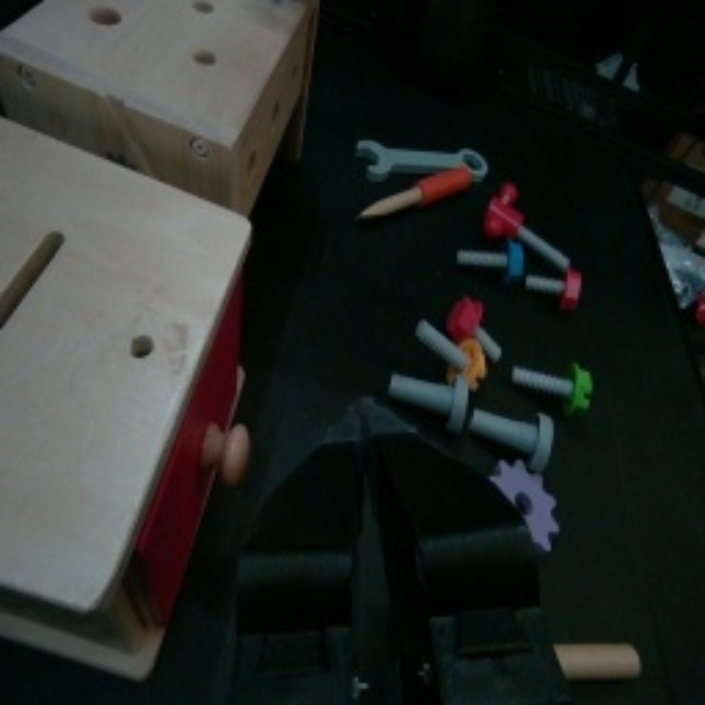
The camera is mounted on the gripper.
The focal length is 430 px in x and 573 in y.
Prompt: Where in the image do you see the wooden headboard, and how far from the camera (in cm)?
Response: I can't find the wooden headboard in this picture.

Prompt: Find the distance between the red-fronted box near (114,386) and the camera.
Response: 14.5 centimetres

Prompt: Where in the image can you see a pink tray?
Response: The camera can't see the pink tray from here.

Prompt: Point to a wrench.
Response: (419,161)

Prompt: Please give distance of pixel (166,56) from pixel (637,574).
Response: 36.2 centimetres

